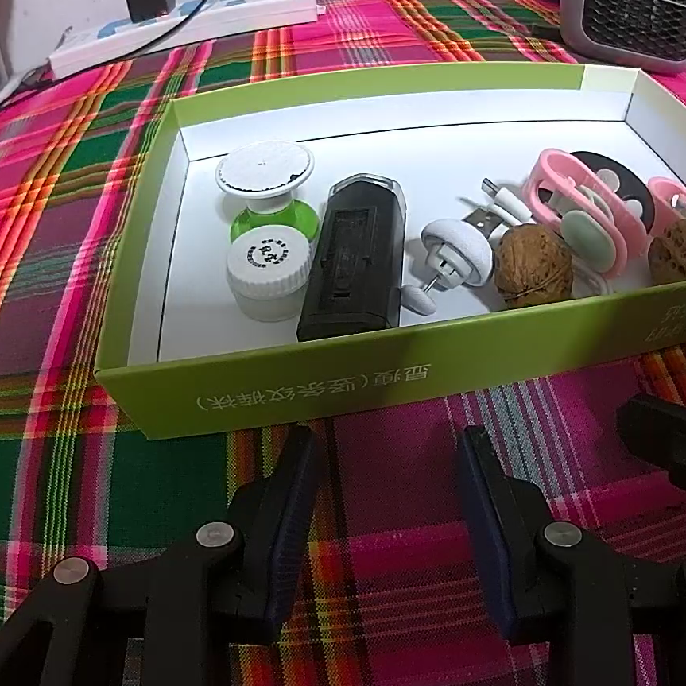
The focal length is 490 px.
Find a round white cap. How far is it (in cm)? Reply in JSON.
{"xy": [268, 260], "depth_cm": 14.7}
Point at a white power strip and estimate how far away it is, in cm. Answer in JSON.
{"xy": [290, 1], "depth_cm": 35.1}
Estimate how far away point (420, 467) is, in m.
0.126
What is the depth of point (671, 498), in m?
0.115
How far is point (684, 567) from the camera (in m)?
0.064
